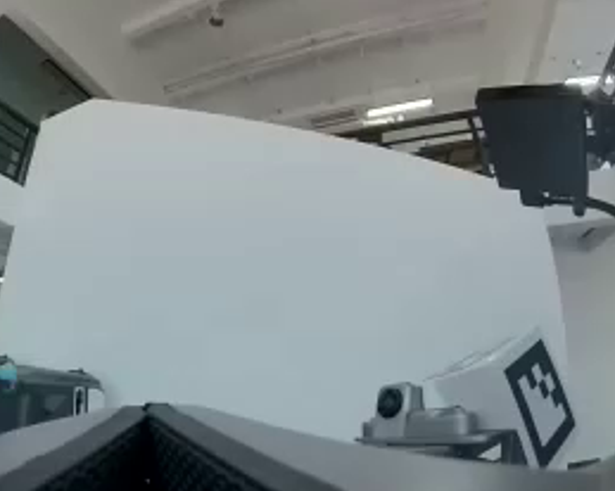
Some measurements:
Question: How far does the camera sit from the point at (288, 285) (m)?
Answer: 1.99

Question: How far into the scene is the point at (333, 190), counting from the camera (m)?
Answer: 2.11

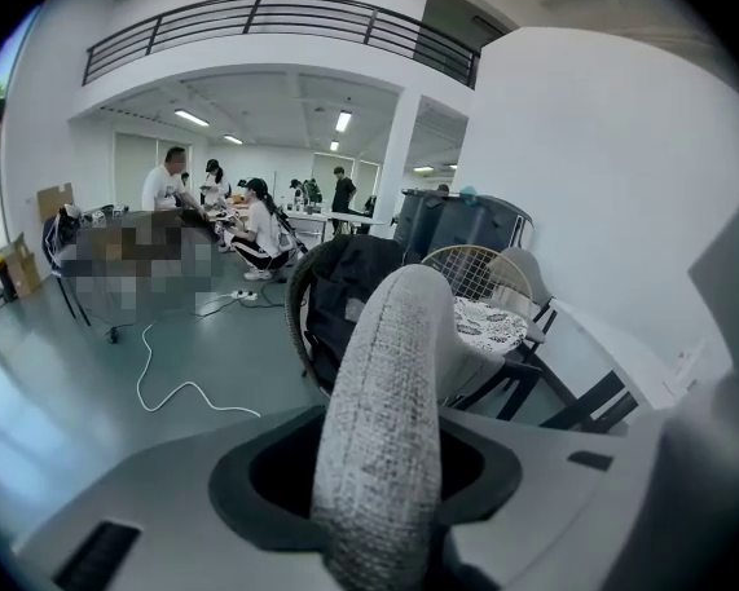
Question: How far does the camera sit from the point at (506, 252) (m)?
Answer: 1.11

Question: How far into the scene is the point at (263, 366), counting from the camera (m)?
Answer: 0.88

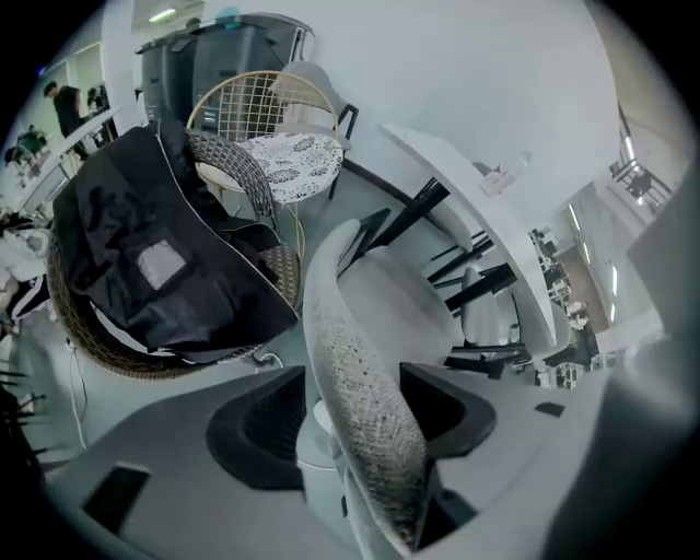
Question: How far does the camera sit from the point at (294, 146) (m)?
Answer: 0.52

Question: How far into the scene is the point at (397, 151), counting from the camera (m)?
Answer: 1.15

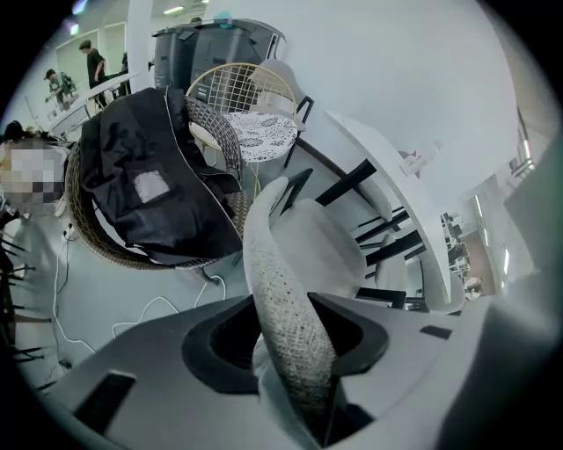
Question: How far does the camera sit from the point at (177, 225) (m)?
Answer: 0.29

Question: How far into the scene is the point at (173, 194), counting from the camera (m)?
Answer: 0.31

